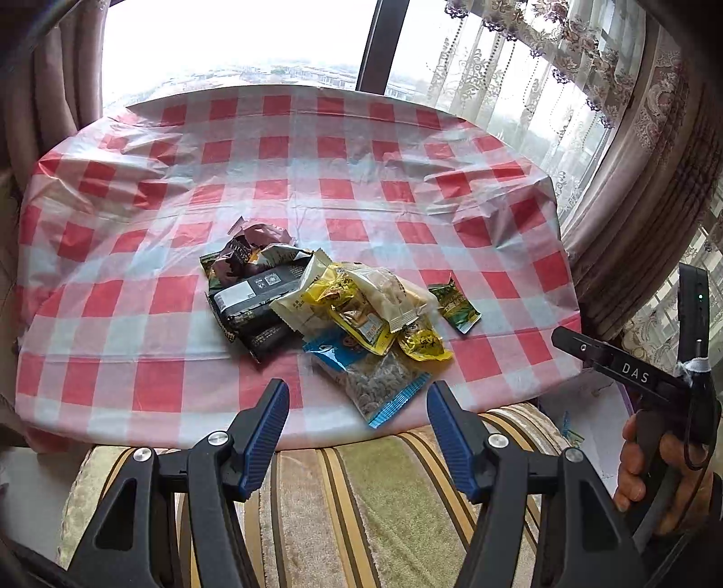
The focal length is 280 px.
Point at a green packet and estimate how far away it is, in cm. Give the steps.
Pixel: (455, 307)
Opposite edges: (437, 284), (471, 328)
Apparent size = √((471 - 437)² + (328 - 284)²) = 56 px
Physical size ≈ 6.7 cm
Depth = focal length × physical size / apparent size = 280 × 6.7 / 56 = 33.5 cm
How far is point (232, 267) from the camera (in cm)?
26.8
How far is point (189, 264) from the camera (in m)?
0.297
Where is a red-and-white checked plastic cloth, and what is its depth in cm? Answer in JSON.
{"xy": [126, 358], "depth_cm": 21.1}
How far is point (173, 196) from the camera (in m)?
0.372
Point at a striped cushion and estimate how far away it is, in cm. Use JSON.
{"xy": [375, 513], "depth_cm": 13.2}
